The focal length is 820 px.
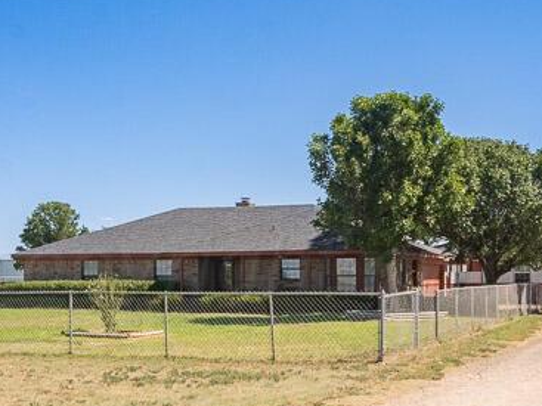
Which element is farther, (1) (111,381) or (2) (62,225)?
(2) (62,225)

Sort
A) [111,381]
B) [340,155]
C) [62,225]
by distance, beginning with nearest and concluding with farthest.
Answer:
1. [111,381]
2. [340,155]
3. [62,225]

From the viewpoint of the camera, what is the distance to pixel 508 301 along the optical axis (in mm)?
31673

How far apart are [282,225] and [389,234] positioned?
1121 cm

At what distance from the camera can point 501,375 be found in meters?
14.7

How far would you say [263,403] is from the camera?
1188 centimetres

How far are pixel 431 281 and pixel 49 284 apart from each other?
760 inches

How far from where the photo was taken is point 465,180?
34.6 metres

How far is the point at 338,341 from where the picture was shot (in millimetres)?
21552

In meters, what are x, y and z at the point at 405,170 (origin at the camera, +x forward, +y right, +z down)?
(31.26, 5.14, -1.19)

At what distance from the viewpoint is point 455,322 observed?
73.9 feet

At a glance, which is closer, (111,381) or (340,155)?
(111,381)

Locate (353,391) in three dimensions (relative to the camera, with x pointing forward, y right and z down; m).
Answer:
(12.80, 1.32, 3.01)

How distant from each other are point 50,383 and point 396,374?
20.3 feet

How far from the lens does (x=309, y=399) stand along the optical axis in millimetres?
12178

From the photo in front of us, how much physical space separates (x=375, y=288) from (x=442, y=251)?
7.50 meters

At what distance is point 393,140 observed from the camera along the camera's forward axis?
3118 centimetres

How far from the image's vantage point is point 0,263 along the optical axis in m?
53.2

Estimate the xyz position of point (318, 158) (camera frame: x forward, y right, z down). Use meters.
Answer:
(33.12, 1.94, -1.71)

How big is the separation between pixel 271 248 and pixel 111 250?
31.1 feet

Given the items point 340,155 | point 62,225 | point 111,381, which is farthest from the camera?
point 62,225

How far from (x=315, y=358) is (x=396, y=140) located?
1535 centimetres
